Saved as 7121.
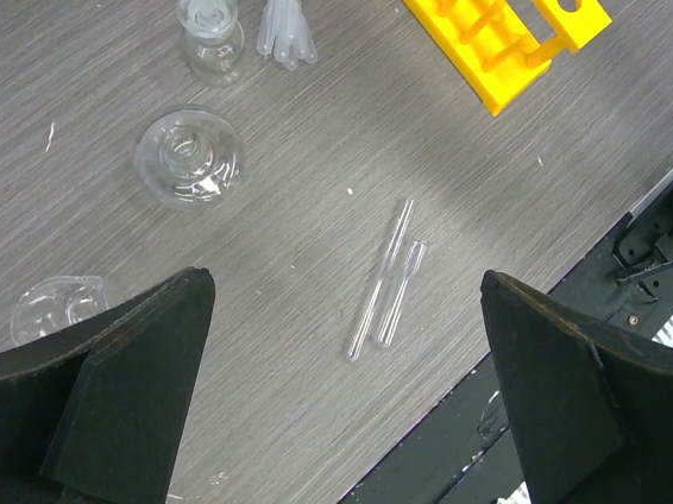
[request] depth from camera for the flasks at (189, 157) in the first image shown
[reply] About 31.4cm.
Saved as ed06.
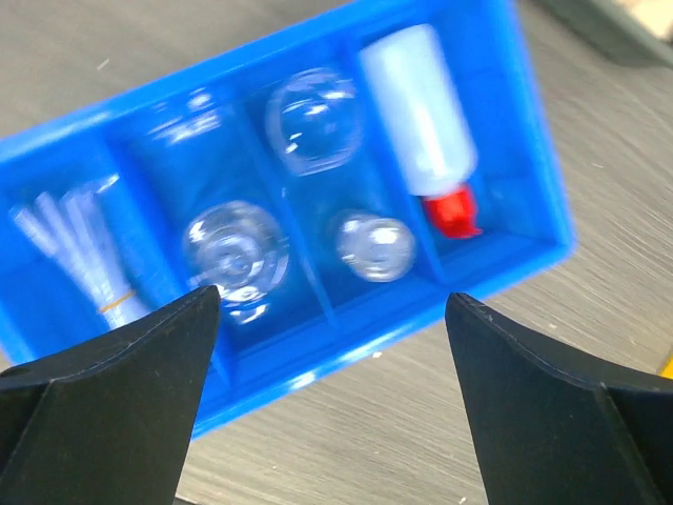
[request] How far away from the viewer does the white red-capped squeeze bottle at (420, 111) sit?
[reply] 27.1cm or so.
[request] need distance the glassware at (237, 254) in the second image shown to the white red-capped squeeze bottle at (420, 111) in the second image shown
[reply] ~15.0cm
